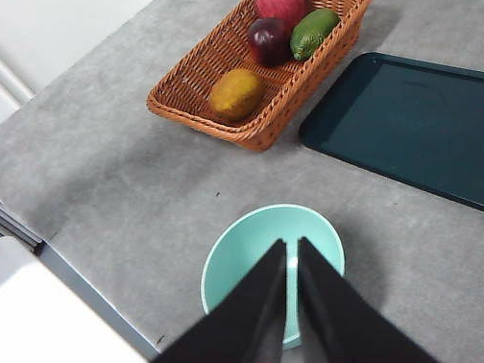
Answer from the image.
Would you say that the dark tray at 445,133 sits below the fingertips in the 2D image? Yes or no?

No.

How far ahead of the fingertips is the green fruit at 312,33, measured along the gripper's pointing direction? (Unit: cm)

44.5

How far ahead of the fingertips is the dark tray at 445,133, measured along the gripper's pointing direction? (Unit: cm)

31.3

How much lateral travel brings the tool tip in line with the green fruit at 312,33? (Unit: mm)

right: 28

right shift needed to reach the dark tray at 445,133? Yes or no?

Yes.

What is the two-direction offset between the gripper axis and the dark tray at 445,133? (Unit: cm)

right: 15.8 / down: 7.4

